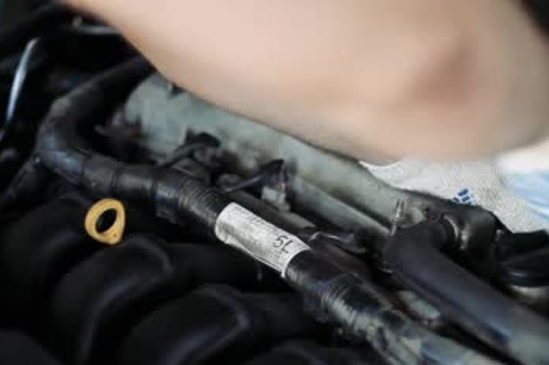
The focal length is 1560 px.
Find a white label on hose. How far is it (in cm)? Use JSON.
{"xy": [257, 238], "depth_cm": 114.1}
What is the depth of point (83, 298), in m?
1.11
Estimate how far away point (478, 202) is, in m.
1.13
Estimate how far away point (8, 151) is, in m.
1.41
